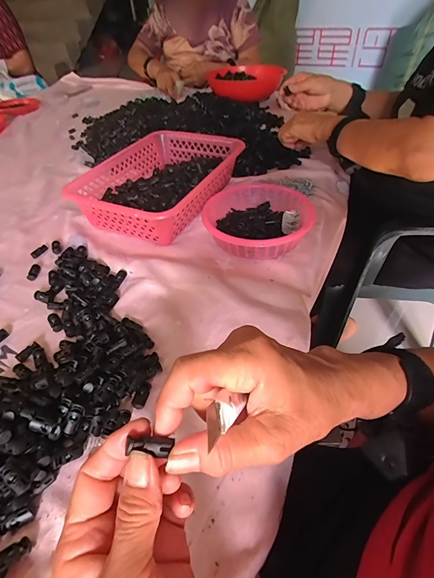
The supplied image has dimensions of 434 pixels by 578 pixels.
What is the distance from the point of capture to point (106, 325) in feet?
1.357

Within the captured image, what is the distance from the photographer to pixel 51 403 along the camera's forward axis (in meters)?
0.325

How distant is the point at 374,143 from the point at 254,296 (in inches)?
13.03

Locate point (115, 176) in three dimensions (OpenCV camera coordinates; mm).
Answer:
(-187, -209, 625)

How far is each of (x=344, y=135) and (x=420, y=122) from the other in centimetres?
12.8

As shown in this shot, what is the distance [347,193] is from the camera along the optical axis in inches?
25.71

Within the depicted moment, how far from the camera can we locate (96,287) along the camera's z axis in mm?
473

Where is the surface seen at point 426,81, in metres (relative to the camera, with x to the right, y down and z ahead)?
(0.363, -0.359, 0.584)

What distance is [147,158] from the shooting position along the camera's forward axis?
0.687 meters

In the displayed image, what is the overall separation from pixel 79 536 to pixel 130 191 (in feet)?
1.784

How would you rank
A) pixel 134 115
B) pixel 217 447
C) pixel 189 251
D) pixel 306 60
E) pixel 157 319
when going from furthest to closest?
pixel 306 60 → pixel 134 115 → pixel 189 251 → pixel 157 319 → pixel 217 447

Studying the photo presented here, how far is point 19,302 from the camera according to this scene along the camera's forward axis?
1.525 feet

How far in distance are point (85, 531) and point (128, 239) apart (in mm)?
436

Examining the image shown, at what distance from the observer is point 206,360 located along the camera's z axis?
19.0 centimetres

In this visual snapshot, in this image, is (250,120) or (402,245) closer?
(402,245)

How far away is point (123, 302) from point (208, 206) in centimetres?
21.6

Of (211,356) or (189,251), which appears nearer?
(211,356)

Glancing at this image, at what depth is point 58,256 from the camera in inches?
20.95

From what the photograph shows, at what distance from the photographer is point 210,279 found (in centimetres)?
46.2

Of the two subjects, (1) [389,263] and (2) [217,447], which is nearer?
(2) [217,447]

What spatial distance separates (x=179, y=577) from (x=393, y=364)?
205 millimetres

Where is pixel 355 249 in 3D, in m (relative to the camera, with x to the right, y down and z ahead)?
(0.271, -0.077, 0.664)

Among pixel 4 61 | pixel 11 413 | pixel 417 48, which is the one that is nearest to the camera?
pixel 11 413
